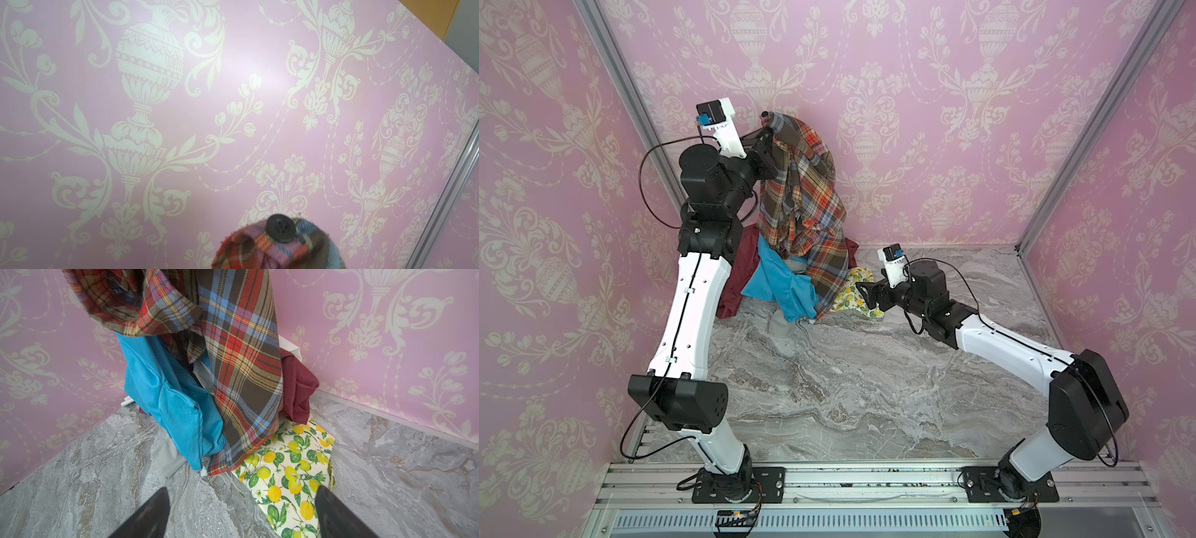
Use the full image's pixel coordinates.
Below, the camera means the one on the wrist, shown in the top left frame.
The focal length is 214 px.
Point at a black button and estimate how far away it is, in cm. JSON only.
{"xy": [280, 227], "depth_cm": 8.8}
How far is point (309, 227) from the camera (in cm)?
9.3
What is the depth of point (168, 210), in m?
0.360
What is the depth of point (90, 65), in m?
0.269
